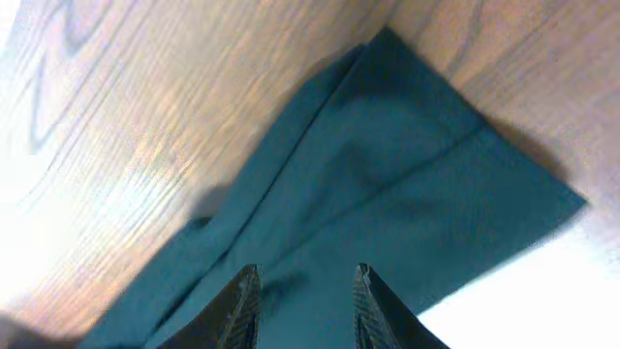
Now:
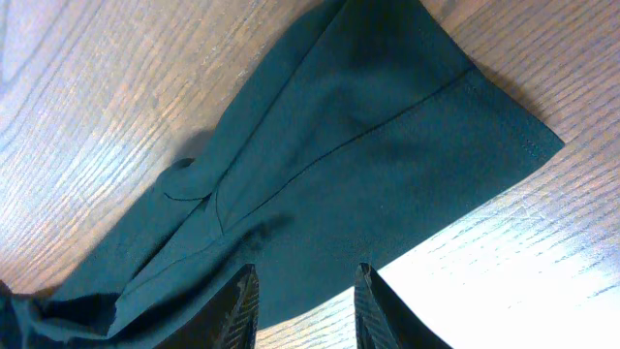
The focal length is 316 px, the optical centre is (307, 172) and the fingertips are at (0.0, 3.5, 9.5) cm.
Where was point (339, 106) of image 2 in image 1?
[352, 164]
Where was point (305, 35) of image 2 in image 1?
[315, 96]
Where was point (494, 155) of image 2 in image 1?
[513, 214]
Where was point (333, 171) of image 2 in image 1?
[349, 230]
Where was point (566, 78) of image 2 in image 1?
[587, 132]
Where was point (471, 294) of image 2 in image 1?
out of view
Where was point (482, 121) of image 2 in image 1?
[498, 179]
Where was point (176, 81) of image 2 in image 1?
[193, 139]
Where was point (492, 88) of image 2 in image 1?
[505, 146]
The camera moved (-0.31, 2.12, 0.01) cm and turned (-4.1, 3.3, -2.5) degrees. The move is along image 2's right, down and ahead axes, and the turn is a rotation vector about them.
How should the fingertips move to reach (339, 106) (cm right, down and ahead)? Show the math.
Match in image 1: (352, 164)
Lens distortion: small
Corrected for the turn = (352, 164) rotated by (4.1, -3.3, 2.5) degrees = (335, 143)
Parallax in y = 143 - 106 = 37 px
Pixels from centre = 143 - 172 = -29 px
Depth = (focal length · move down - pixels from centre · move ahead) / parallax = (316 · 2.12 - (-29) · 0.01) / 37 = (669.92 - (-0.29)) / 37 = 670.21 / 37 = 18.1 cm
Right of the camera = (x - centre x) · depth / focal length = (339 - 307) · 18.1 / 316 = 1.8 cm
Down from the camera = (y - centre y) · depth / focal length = (106 - 172) · 18.1 / 316 = -3.8 cm
Offset = (right, down, depth) - fingertips = (1.8, -3.8, 18.1) - (0.0, 3.5, 9.5) = (1.8, -7.3, 8.6) cm
Would closing now pinch that exact spot? no
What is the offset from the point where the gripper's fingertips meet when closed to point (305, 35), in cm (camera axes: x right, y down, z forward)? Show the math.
Match in image 1: (315, 96)
Lens distortion: small
Corrected for the turn = (315, 96) rotated by (4.1, -3.3, 2.5) degrees = (301, 72)
Parallax in y = 72 - 35 = 37 px
Pixels from centre = 72 - 172 = -100 px
Depth = (focal length · move down - pixels from centre · move ahead) / parallax = (316 · 2.12 - (-100) · 0.01) / 37 = (669.92 - (-1)) / 37 = 670.92 / 37 = 18.1 cm
Right of the camera = (x - centre x) · depth / focal length = (305 - 307) · 18.1 / 316 = -0.1 cm
Down from the camera = (y - centre y) · depth / focal length = (35 - 172) · 18.1 / 316 = -7.8 cm
Offset = (right, down, depth) - fingertips = (-0.1, -7.8, 18.1) - (0.0, 3.5, 9.5) = (-0.1, -11.3, 8.6) cm
Would closing now pinch that exact spot? no
